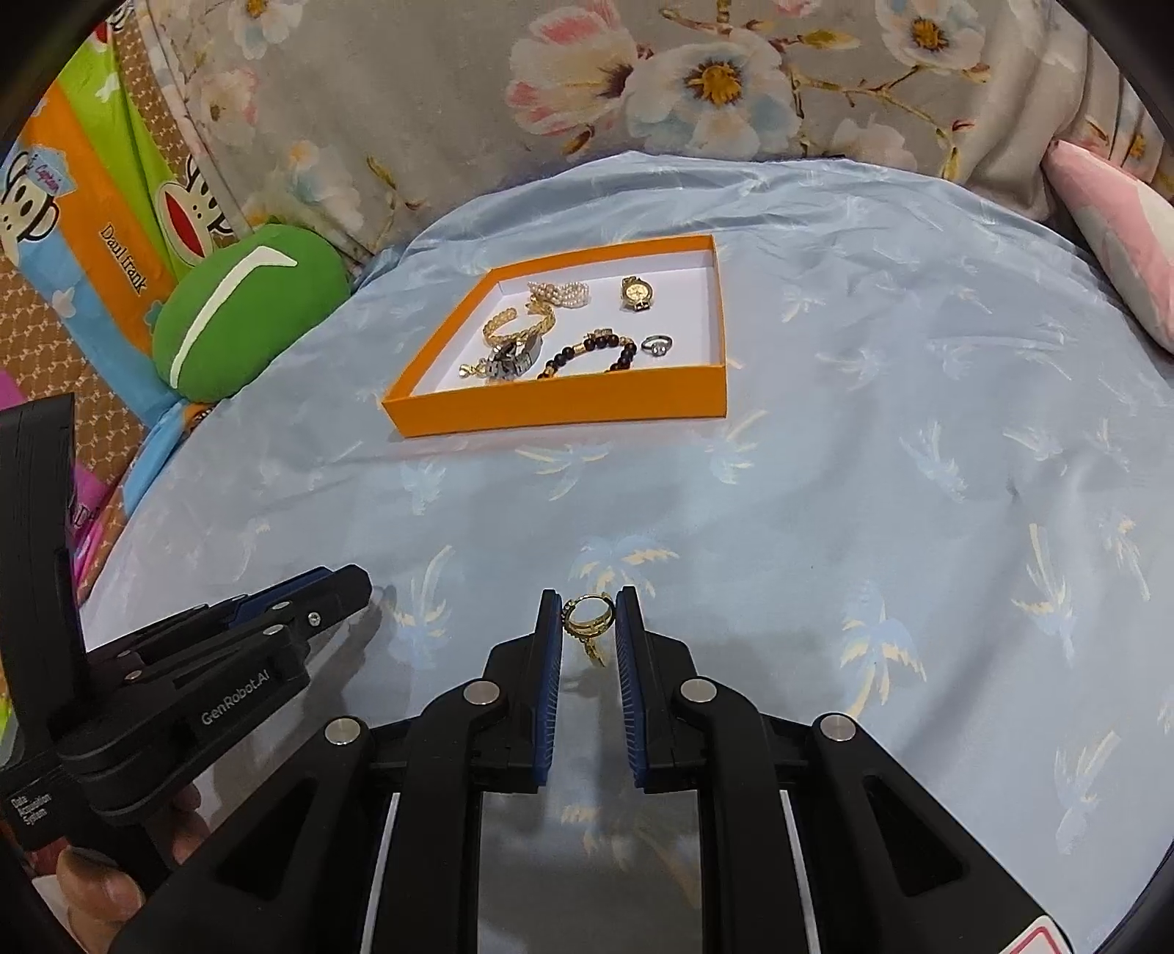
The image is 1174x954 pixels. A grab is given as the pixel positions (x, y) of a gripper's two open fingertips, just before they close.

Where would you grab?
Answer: [[472, 368], [561, 351]]

